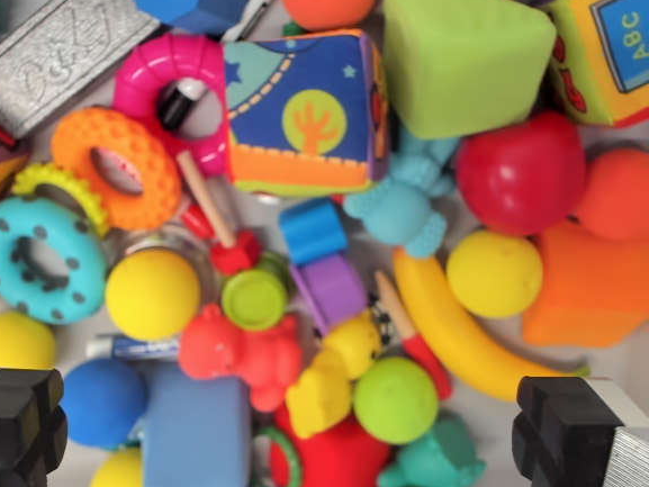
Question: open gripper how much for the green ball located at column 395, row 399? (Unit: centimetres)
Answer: Approximately 6.0 cm

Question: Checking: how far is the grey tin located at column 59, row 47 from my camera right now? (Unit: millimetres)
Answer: Approximately 366 mm

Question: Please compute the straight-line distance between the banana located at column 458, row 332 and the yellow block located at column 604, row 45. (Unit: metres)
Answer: Approximately 0.205 m

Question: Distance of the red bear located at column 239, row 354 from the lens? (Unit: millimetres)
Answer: Approximately 405 mm

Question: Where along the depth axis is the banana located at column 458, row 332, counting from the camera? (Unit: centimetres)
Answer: Approximately 41.0 cm

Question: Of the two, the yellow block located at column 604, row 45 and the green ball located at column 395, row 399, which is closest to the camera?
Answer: The yellow block

